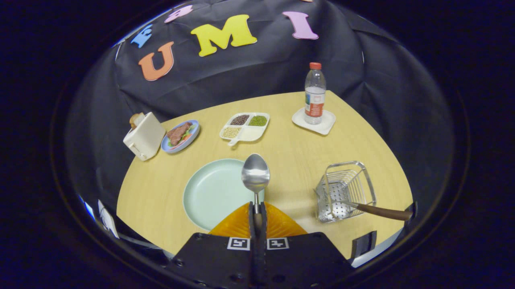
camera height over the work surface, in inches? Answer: About 10.7 inches.
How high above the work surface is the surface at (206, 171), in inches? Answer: About 0.7 inches.
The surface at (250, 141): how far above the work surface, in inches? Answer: About 0.0 inches.
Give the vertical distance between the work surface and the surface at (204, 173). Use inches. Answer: About 0.6 inches.
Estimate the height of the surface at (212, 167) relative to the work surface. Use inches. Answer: About 0.7 inches.
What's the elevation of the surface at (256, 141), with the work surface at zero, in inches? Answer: About 0.0 inches.
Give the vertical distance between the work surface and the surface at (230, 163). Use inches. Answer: About 0.7 inches.
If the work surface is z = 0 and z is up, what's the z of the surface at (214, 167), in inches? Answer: About 0.6 inches.
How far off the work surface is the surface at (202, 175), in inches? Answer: About 0.6 inches.
